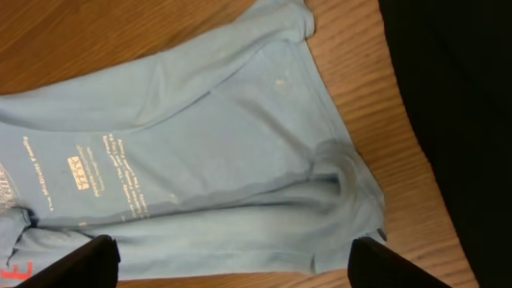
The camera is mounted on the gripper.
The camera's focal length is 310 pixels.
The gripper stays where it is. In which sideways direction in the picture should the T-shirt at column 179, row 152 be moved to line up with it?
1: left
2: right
2: right
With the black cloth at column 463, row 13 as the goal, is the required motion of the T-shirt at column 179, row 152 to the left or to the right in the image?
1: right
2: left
1: right
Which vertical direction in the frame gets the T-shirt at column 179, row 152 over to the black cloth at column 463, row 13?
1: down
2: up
2: up
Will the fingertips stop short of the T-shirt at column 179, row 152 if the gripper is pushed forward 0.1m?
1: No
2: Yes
2: Yes
